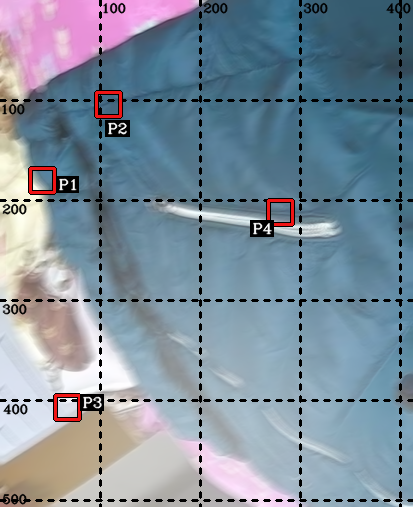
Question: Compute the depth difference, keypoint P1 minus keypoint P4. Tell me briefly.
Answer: Looks like 24.1 centimetres.

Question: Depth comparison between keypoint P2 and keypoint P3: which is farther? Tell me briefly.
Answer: Keypoint P3, by depth.

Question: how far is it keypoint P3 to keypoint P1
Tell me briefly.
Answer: Just about 135.6 centimetres.

